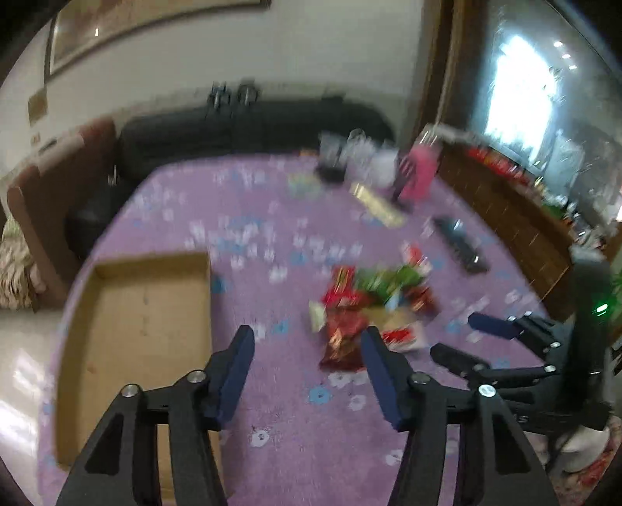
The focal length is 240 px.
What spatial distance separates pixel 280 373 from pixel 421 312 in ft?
0.68

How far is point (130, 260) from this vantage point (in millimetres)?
262

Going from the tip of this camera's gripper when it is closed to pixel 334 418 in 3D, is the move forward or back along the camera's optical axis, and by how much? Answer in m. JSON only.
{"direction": "forward", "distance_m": 0.072}

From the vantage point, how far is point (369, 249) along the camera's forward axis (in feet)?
1.26

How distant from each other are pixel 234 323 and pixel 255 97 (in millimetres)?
1424

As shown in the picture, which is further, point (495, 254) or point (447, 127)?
point (447, 127)

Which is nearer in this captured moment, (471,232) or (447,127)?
(471,232)

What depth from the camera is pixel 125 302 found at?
25.9 cm

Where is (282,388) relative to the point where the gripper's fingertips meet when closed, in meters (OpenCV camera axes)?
(-0.026, 0.088, 0.091)

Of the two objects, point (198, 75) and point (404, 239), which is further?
point (198, 75)

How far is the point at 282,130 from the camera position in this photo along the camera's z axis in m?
1.22

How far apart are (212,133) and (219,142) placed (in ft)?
0.25

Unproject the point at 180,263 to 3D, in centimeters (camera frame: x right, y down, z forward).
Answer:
(-16.8, -0.6, 28.4)

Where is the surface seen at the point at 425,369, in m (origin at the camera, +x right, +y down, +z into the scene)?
(0.140, 0.121, 0.241)

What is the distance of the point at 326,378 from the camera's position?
0.765ft

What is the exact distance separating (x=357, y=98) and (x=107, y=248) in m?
1.70

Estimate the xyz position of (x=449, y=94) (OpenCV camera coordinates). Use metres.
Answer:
(0.840, -1.026, 0.942)

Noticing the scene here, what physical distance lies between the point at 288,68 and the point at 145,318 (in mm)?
1613

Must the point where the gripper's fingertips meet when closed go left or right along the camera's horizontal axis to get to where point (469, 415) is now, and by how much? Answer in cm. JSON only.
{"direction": "right", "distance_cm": 5.9}

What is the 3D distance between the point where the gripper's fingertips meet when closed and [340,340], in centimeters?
12.1

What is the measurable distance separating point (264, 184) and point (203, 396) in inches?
19.99

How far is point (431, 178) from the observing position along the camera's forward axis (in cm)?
46.2

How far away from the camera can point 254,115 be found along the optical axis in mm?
1140

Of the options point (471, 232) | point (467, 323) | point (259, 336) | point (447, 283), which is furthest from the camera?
point (471, 232)

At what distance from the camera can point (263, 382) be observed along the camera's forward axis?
0.22 meters

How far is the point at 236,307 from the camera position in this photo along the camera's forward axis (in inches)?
11.24

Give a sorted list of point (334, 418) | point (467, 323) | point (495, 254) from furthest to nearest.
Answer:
point (495, 254)
point (467, 323)
point (334, 418)
